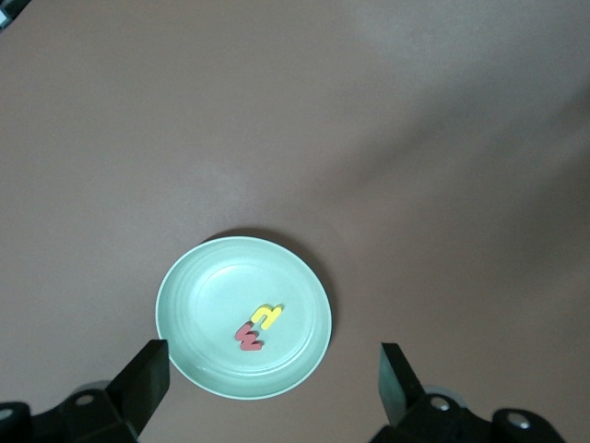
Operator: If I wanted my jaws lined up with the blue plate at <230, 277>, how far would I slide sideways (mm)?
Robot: Left by 67 mm
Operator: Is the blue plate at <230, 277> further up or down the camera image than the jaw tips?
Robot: Up
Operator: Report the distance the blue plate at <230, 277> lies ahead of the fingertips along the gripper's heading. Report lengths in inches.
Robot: About 9.7 in
